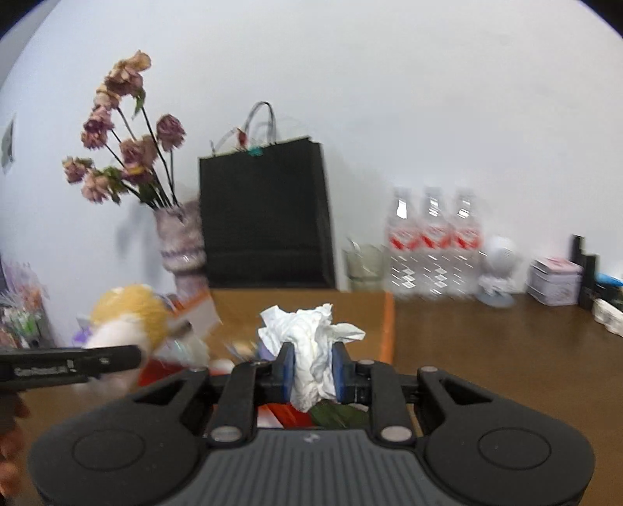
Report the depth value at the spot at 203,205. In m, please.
About 0.547 metres.
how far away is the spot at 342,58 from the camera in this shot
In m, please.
It's about 0.477 metres away.
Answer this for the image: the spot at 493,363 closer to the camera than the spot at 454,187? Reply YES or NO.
YES
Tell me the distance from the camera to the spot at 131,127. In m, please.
It's 0.646 metres away.
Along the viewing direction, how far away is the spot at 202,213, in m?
Around 0.552 metres.
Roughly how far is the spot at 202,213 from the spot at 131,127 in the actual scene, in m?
Roughly 0.457 metres.
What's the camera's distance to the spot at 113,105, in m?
Maybe 0.419 metres.
